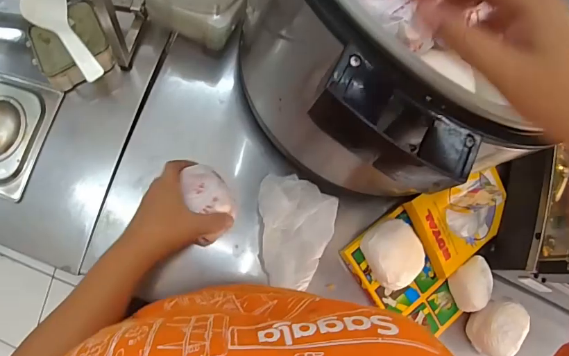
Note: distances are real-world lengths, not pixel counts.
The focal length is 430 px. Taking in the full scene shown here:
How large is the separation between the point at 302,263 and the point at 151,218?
0.205 m

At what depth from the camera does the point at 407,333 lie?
0.218 meters

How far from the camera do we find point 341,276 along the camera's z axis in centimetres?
58.5

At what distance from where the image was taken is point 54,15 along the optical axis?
48.0cm

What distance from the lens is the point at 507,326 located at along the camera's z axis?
1.742 feet

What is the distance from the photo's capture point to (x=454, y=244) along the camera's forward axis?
570 mm

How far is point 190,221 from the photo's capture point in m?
0.466

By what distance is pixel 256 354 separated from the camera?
20.3 cm

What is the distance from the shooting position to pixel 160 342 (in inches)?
8.09

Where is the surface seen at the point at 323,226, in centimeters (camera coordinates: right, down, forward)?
(5.1, 6.2, 55.3)

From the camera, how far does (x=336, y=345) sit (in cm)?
20.6

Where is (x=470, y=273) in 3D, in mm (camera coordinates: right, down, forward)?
(270, 128, 558)

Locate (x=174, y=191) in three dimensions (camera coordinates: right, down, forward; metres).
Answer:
(-0.125, 0.015, 0.475)
